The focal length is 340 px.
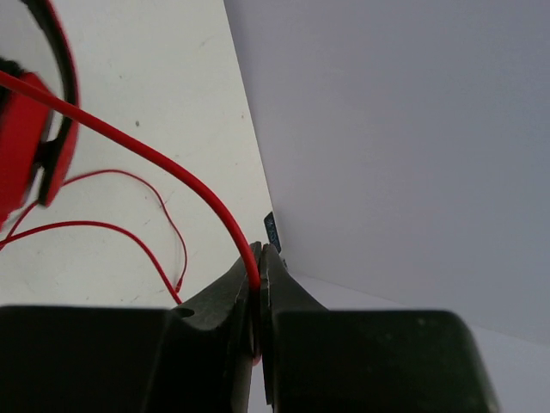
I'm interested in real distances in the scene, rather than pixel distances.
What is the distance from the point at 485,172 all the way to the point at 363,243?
24.8cm

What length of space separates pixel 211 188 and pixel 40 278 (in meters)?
0.261

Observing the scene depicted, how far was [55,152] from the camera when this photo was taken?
0.191 meters

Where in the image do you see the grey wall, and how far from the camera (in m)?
(387,129), 0.490 m

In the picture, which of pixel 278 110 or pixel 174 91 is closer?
pixel 174 91

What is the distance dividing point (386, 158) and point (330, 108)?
115mm

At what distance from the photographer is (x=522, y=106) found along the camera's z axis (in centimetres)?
38.7

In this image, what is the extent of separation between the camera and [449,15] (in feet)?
1.236

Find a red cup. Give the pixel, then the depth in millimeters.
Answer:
(17, 146), 171 millimeters

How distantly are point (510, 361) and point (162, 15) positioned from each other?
728 millimetres

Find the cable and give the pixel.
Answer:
(172, 168)

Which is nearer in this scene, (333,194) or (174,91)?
(174,91)

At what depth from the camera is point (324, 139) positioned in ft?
1.819

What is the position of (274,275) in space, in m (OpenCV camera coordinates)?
(0.000, 0.019, 0.100)

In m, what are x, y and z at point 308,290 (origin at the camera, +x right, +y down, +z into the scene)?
(0.075, 0.174, 0.747)

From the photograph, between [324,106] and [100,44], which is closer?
[100,44]

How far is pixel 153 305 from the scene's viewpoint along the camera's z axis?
47.5 centimetres

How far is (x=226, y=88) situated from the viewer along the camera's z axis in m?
0.527

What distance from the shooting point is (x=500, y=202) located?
46.1 centimetres

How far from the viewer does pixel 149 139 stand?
1.401ft
